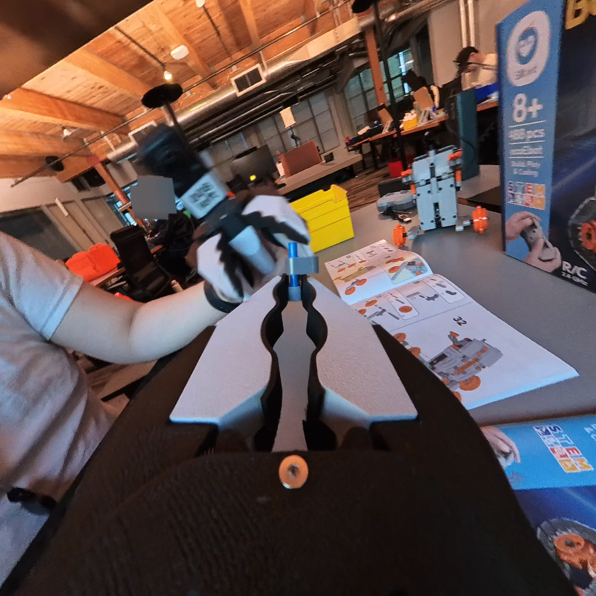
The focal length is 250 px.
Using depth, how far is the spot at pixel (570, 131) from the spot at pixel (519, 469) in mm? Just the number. 239
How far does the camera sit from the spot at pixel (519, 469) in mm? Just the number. 139
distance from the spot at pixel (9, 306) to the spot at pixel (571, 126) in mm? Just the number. 605
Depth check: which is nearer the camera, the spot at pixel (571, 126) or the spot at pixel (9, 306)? spot at pixel (571, 126)
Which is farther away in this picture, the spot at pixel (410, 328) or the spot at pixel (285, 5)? spot at pixel (285, 5)
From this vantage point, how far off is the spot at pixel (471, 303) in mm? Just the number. 259
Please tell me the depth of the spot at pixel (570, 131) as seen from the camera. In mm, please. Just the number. 187
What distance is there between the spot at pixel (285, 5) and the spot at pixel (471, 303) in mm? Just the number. 7005
